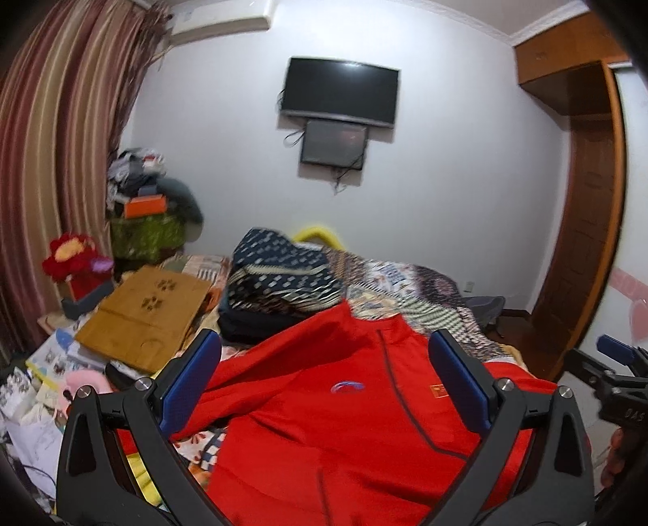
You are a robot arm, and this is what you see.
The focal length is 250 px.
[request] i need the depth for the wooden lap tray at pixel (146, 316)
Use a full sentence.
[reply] From where the picture was taken, the wooden lap tray at pixel (146, 316) is about 58.8 centimetres away.
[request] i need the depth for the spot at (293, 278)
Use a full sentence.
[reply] From where the picture was taken, the spot at (293, 278) is about 44.0 centimetres away.
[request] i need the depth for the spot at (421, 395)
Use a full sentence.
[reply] From where the picture was taken, the spot at (421, 395) is about 38.5 centimetres away.
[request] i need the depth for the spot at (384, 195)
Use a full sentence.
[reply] From where the picture was taken, the spot at (384, 195) is about 154.3 centimetres away.
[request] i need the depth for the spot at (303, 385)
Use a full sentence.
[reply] From where the picture was taken, the spot at (303, 385) is about 38.3 centimetres away.
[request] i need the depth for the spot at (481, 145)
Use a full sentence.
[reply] From where the picture was taken, the spot at (481, 145) is about 136.4 centimetres away.
